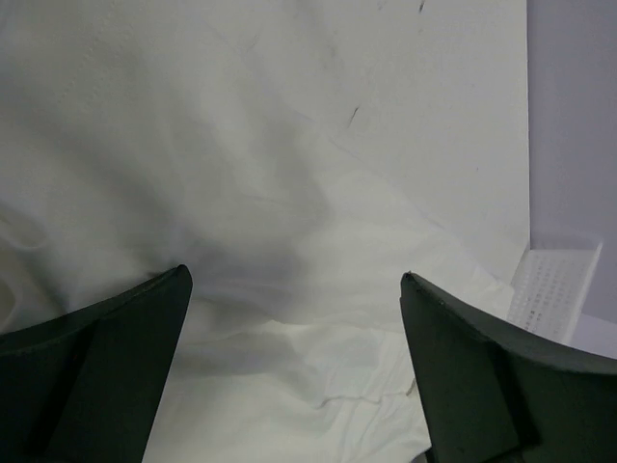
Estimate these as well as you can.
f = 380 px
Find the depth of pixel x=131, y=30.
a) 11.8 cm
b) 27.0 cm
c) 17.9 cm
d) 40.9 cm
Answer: a
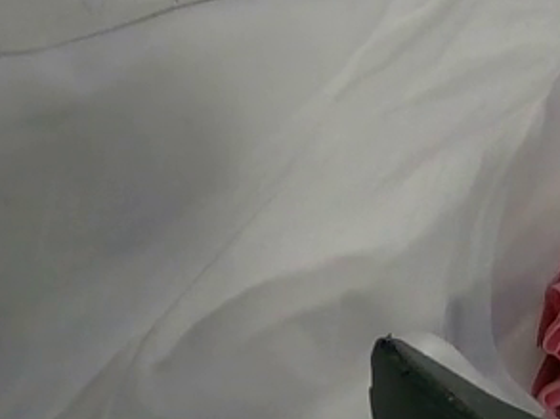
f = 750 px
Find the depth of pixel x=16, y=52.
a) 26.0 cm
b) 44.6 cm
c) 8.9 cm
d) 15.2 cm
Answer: d
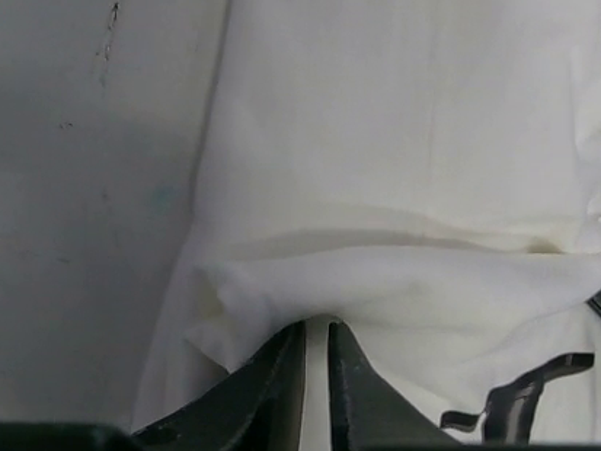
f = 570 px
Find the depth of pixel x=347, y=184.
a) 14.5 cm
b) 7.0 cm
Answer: a
